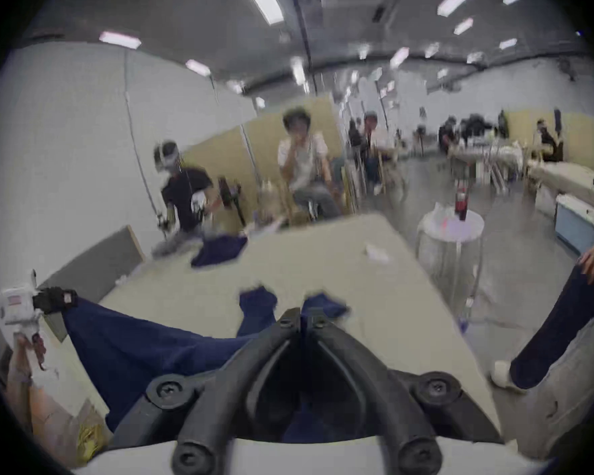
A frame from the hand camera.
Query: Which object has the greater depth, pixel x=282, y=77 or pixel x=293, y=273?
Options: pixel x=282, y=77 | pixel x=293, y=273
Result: pixel x=282, y=77
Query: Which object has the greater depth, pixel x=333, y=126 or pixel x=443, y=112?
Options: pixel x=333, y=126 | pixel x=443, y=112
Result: pixel x=443, y=112
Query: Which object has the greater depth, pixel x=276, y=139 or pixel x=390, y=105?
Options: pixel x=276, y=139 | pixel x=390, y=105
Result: pixel x=390, y=105
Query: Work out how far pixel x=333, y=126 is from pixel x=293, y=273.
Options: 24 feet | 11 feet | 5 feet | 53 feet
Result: 5 feet
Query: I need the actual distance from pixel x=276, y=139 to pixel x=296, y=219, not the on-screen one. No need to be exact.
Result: 3 feet
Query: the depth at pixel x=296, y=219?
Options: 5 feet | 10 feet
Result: 5 feet
